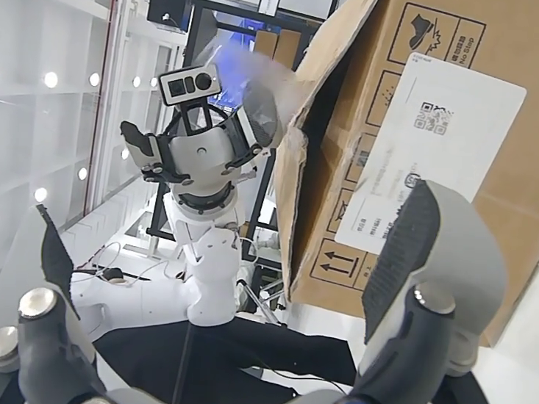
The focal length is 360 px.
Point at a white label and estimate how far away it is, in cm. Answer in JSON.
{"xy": [443, 149], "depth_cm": 22.4}
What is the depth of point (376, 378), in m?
0.06
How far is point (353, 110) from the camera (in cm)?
23.3
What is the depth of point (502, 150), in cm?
22.1
